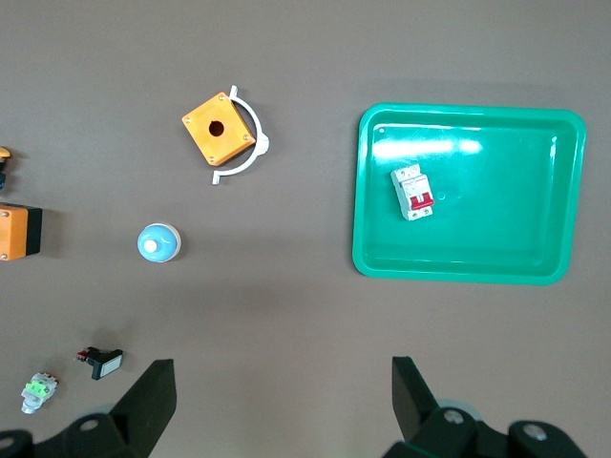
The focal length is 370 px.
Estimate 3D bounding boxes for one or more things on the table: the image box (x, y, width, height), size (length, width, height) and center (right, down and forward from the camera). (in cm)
- blue round button: [137, 223, 44, 39], [5.7, 5.6, 4.0], [-22.8, 2.2, 58.6] cm

